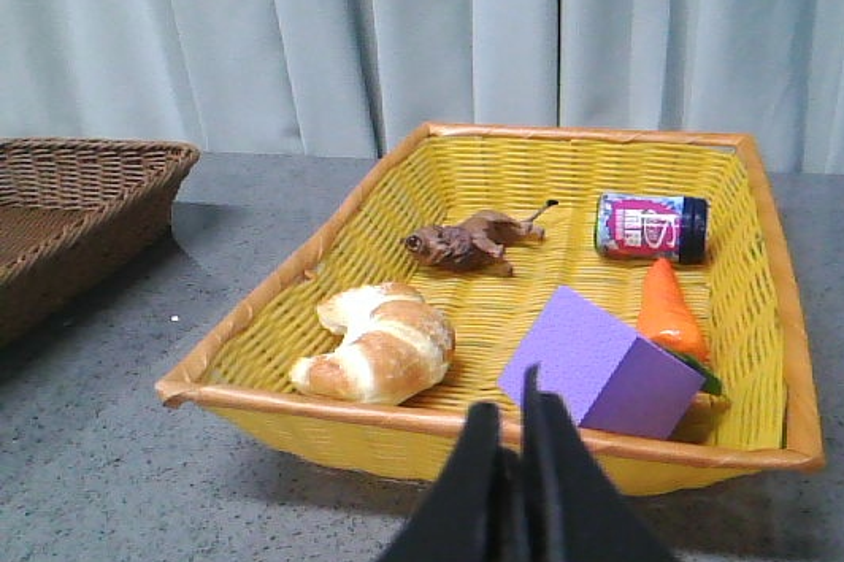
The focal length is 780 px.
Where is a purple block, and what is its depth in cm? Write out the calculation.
Position in the image: (619, 383)
Opposite edges: (527, 334), (672, 428)
Size in pixels = √((672 − 527)² + (428 − 334)²) = 173 px
Physical size ≈ 8.1 cm
Depth = focal length × physical size ÷ size in pixels = 780 × 8.1 ÷ 173 = 36.5 cm
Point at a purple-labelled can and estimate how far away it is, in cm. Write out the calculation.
Position in the image: (636, 224)
Opposite edges: (597, 222), (706, 231)
Size in pixels = √((706 − 597)² + (231 − 222)²) = 109 px
Physical size ≈ 7.6 cm
Depth = focal length × physical size ÷ size in pixels = 780 × 7.6 ÷ 109 = 54.4 cm
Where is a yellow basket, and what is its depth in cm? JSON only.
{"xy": [452, 169], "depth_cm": 67.0}
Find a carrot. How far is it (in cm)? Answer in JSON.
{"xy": [668, 323], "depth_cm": 43.4}
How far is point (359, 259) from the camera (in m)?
0.538
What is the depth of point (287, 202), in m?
0.738
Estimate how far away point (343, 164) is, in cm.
83.1
